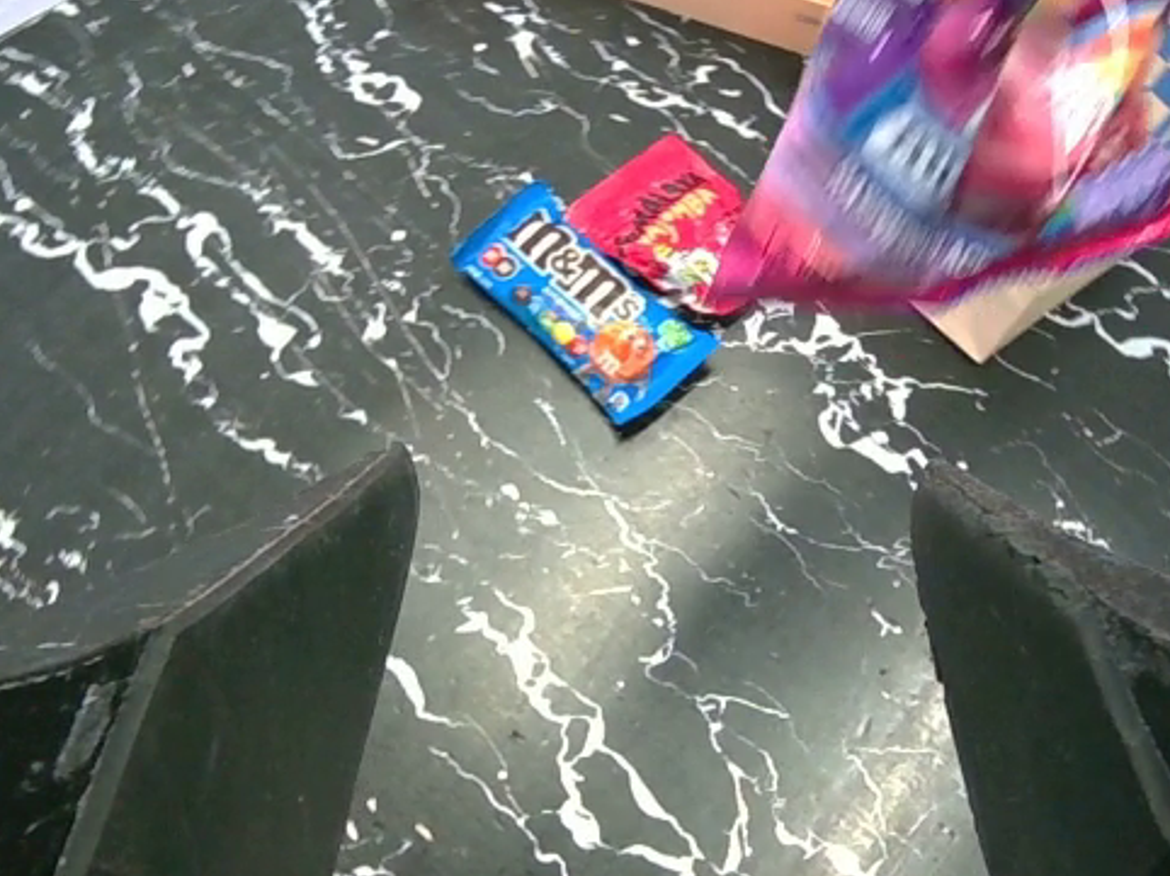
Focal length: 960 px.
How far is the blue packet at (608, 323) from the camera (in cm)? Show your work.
True size ≈ 13.1 cm
Opposite edges: (497, 214), (674, 388)
Size in pixels = √((674 − 497)² + (388 − 214)²) = 248 px
Distance = focal length × true size / size in pixels = 960 × 13.1 / 248 = 50.7 cm
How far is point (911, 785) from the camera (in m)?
0.410
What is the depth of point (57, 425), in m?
0.441
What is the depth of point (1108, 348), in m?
0.513
